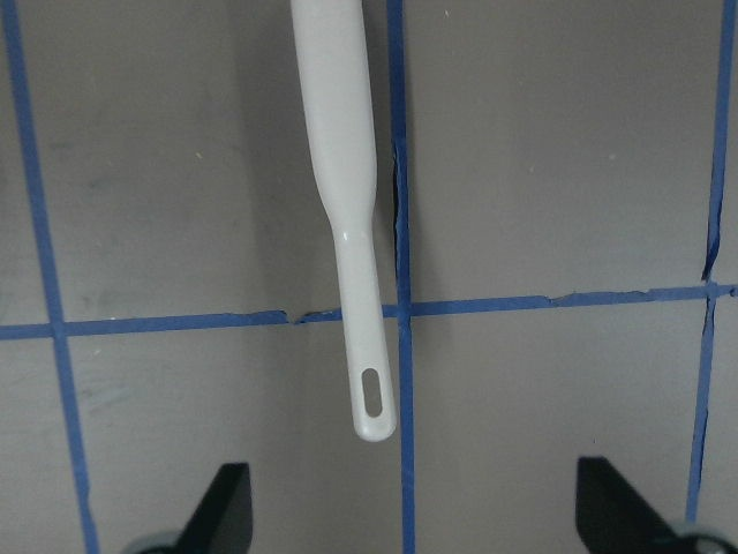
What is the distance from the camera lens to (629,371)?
1.336 ft

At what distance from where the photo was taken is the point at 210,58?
1.103ft

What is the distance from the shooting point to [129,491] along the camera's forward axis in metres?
0.385

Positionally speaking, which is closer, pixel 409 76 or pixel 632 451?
pixel 409 76

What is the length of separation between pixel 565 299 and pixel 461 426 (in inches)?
4.81

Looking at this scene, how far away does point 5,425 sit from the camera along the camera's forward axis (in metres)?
0.367

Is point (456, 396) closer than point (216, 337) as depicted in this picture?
No

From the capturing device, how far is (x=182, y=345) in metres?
0.369

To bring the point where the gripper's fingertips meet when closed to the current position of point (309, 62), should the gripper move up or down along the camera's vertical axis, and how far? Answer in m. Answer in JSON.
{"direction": "up", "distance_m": 0.177}

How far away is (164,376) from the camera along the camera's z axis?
372mm

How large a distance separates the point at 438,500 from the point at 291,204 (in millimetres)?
252

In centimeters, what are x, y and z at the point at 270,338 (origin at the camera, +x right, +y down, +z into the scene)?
(-7.4, 4.6, 37.5)

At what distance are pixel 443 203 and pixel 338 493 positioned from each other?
0.755ft

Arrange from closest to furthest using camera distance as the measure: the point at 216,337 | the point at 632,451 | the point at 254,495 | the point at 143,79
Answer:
the point at 143,79
the point at 216,337
the point at 254,495
the point at 632,451

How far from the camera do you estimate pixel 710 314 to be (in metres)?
0.405

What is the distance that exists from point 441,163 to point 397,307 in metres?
0.105

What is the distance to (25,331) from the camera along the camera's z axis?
0.357m

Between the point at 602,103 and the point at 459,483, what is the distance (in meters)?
0.297

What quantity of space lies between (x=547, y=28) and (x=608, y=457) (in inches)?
12.72

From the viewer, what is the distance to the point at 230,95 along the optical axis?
341mm

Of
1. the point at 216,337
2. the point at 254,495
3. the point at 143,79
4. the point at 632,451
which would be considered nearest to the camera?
the point at 143,79

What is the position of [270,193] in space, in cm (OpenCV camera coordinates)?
(-7.0, -5.3, 35.6)

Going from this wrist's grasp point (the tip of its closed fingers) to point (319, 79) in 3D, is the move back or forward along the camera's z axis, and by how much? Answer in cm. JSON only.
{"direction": "forward", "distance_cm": 13.8}

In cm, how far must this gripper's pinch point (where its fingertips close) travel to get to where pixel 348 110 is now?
21.0

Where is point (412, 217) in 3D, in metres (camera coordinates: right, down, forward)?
(0.025, -0.039, 0.368)

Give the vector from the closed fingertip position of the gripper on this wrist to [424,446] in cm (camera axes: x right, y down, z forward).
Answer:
(2.6, 7.0, 24.3)

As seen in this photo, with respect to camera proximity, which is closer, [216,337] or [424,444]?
[216,337]
